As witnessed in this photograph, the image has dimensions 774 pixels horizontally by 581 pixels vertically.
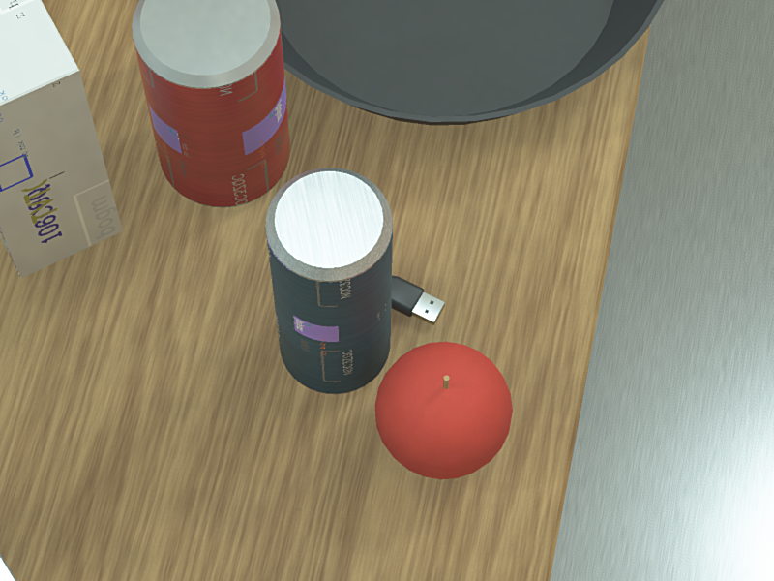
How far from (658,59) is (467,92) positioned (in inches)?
44.99

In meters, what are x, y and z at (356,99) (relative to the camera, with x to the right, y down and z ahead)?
(-0.015, -0.095, 0.931)

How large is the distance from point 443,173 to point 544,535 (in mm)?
193

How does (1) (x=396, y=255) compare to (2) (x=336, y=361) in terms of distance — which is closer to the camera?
(2) (x=336, y=361)

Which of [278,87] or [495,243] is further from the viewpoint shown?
[495,243]

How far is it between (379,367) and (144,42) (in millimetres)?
187

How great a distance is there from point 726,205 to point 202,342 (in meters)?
1.176

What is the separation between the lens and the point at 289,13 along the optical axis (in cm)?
97.4

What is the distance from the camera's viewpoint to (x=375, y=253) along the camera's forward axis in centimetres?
77.3

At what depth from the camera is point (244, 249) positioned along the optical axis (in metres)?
0.920

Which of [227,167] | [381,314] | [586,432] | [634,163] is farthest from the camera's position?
[634,163]

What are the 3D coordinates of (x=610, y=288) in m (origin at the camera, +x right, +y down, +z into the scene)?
(0.231, -0.003, 1.940)

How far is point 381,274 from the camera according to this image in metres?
0.791

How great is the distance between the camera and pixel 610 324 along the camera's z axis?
192.3 cm

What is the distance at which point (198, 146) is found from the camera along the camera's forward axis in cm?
87.1

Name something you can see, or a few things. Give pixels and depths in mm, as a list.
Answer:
- USB stick (414, 301): 900 mm

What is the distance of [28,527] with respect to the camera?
33.86 inches

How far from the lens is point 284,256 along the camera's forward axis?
2.533 ft
